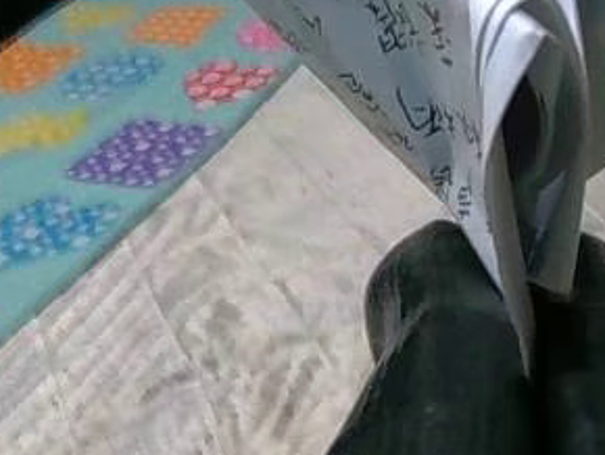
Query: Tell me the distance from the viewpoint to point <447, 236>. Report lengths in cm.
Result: Somewhere near 8.5 centimeters.
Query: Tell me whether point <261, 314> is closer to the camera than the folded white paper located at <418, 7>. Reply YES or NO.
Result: NO
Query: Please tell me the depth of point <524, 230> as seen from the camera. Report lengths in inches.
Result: Roughly 3.0 inches.
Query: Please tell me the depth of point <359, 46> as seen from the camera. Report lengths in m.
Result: It's roughly 0.100 meters from the lens.
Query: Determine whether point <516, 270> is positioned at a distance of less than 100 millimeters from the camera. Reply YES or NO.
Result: YES
